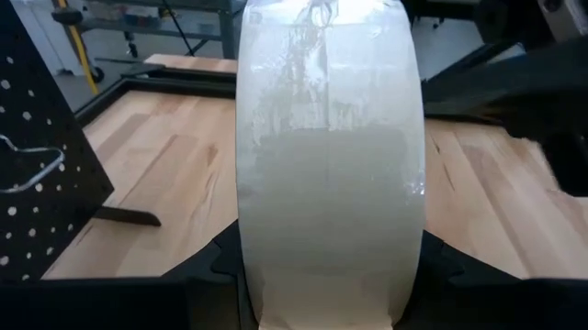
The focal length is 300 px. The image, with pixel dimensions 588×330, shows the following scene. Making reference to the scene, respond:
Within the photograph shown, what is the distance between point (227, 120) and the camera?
0.48 m

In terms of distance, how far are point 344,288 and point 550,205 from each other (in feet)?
1.42

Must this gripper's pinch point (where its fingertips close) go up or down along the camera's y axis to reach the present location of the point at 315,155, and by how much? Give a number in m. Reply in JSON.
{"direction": "up", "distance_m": 0.022}

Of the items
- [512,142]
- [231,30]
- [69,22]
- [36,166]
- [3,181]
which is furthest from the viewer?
[231,30]

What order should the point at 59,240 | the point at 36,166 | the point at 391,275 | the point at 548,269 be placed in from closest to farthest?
1. the point at 391,275
2. the point at 36,166
3. the point at 59,240
4. the point at 548,269

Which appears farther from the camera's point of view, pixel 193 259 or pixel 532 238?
pixel 532 238

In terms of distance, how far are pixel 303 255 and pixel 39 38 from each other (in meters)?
3.05

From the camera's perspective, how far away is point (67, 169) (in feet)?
0.86

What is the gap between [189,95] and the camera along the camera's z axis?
540 mm

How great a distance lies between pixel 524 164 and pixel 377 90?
49.1cm

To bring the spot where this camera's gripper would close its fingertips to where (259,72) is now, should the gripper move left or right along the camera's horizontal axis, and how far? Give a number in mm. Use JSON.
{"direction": "left", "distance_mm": 18}

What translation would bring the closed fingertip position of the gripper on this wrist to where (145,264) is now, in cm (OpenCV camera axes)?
(-15.4, 7.3, 17.3)

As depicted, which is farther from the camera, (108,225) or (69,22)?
(69,22)

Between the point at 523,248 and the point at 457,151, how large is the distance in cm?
17.3

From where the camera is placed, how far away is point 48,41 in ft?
7.32

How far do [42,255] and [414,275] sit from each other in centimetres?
30.1

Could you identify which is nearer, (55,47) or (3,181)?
(3,181)

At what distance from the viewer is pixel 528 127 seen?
0.417ft

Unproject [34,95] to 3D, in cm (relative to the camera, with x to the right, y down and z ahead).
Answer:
(-20.3, -5.6, 22.8)

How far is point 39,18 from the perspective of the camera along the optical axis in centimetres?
212.1

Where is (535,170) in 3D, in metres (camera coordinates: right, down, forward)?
(0.343, 0.003, 0.423)

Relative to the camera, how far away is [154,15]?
2161mm

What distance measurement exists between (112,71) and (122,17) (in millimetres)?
490

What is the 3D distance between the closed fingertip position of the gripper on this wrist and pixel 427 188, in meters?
0.32

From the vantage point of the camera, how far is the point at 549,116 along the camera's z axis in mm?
117

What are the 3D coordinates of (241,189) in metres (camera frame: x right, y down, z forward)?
(-0.011, 0.004, 0.061)

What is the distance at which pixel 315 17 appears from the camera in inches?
2.59
